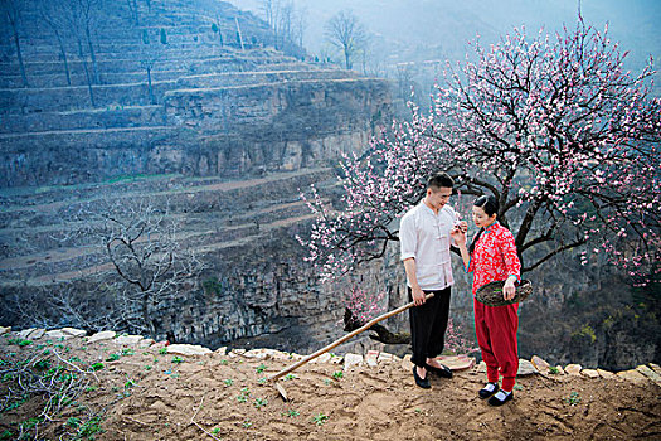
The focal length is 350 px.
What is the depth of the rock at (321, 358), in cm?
527.3
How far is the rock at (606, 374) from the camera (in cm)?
440.2
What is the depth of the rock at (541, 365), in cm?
456.2
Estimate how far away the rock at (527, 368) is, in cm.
427.1
